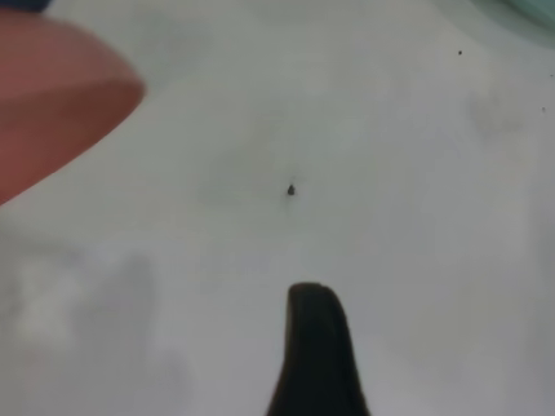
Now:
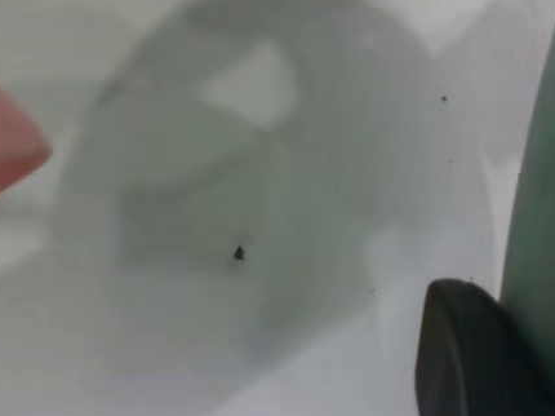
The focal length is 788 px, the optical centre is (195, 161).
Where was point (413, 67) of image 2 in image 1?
[439, 41]
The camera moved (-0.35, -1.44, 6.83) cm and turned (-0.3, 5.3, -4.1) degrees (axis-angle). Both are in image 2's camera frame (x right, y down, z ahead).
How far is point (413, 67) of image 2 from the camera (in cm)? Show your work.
Match in image 1: (439, 41)
Lens distortion: small
Corrected for the turn = (439, 41) rotated by (0.3, -5.3, 4.1) degrees = (369, 55)
Parallax in x = 369 - 413 = -44 px
Pixels from centre = 369 - 195 = 174 px
Depth = (focal length * move right - pixels from centre * move ahead) / parallax = (788 * (-0.35) - 174 * 6.83) / (-44) = (-275.8 - 1188.42) / (-44) = -1464.22 / (-44) = 33.3 cm
